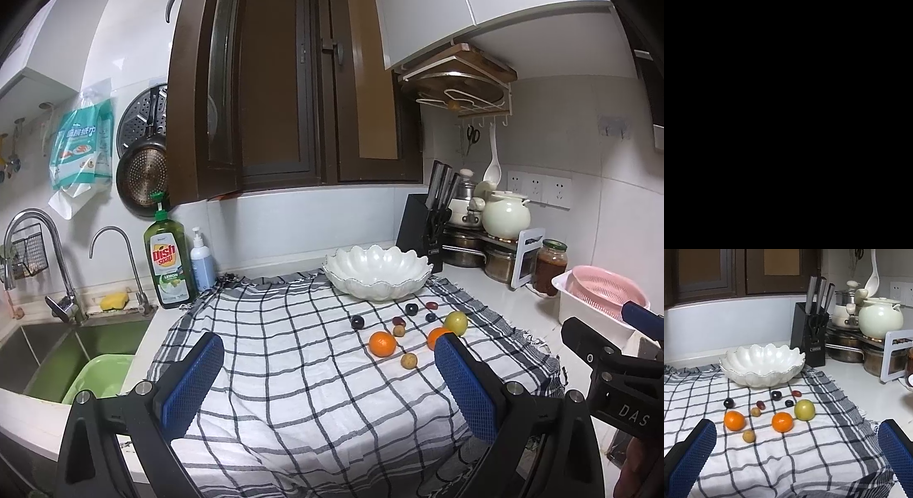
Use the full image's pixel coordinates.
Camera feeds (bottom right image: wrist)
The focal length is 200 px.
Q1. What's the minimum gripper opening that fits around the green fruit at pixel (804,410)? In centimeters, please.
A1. 4.8 cm

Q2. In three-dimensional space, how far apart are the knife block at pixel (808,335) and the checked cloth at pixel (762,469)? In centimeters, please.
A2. 49.0 cm

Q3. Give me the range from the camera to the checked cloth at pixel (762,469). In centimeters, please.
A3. 30.5 cm

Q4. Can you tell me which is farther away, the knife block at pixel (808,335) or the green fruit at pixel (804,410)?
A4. the knife block

